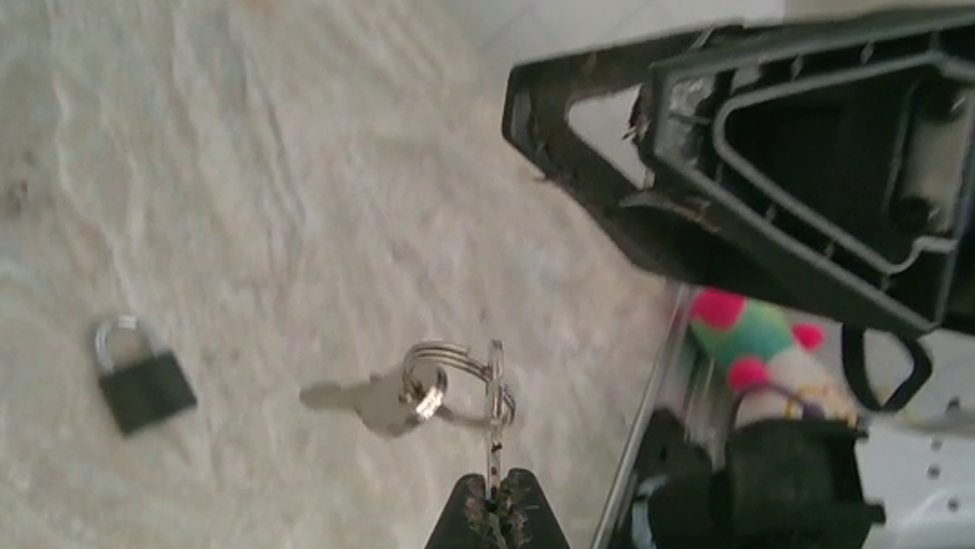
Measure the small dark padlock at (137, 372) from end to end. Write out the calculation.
Real size ≈ 5.2 cm
Edge pixels: (110, 317), (161, 421)
Apparent size = √((161 − 110)² + (421 − 317)²) = 116 px
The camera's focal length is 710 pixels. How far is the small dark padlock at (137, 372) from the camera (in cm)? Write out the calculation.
Distance from the camera = focal length × real size / apparent size = 710 × 5.2 / 116 = 31.8 cm
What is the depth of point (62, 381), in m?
0.288
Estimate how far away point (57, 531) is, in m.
0.266
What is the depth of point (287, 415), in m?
0.349
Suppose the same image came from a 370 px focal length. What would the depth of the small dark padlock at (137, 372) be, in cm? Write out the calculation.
Distance from the camera = focal length × real size / apparent size = 370 × 5.2 / 116 = 16.6 cm
